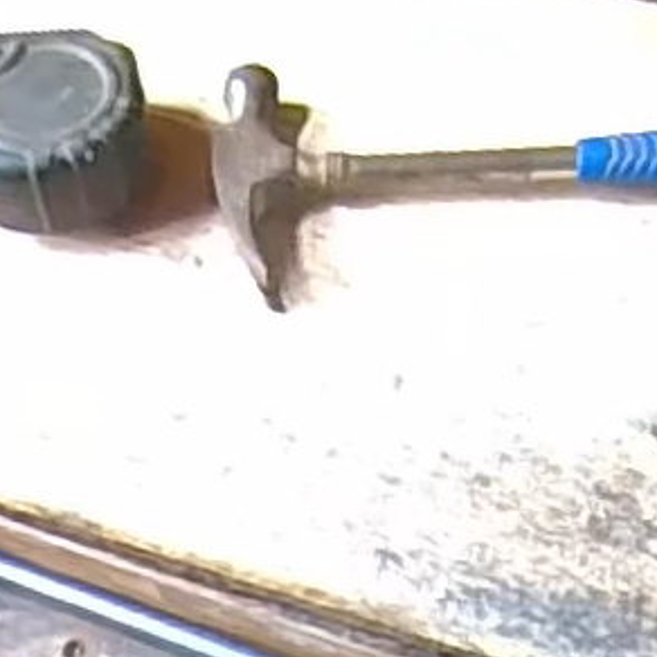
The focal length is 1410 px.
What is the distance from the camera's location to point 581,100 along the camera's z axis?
599mm

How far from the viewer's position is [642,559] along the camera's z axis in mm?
465

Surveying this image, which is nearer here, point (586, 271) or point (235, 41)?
point (586, 271)

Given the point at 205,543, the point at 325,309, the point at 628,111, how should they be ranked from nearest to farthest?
1. the point at 205,543
2. the point at 325,309
3. the point at 628,111

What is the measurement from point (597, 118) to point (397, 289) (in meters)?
0.13

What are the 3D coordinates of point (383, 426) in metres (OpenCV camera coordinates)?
(0.019, 0.035, 0.498)

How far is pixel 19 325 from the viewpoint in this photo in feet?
1.79

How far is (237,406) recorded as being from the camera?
0.51 metres

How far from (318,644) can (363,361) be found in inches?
4.63

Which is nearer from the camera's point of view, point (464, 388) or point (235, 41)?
point (464, 388)

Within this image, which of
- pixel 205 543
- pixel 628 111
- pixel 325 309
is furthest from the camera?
pixel 628 111

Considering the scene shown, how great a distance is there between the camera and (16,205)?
0.53 m

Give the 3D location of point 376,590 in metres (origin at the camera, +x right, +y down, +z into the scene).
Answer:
(0.016, 0.087, 0.465)

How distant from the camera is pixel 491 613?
1.500 feet

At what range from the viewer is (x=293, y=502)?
0.48m

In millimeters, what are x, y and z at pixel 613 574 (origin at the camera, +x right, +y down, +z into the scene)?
(95, 82, 462)

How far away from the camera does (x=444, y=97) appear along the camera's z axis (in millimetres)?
600

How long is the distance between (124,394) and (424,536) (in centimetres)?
12.4

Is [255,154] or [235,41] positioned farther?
[235,41]

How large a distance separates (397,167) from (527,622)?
184mm

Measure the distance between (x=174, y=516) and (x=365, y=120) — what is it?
19.3cm

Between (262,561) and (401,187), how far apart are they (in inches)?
6.29

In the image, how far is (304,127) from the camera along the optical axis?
0.58 m
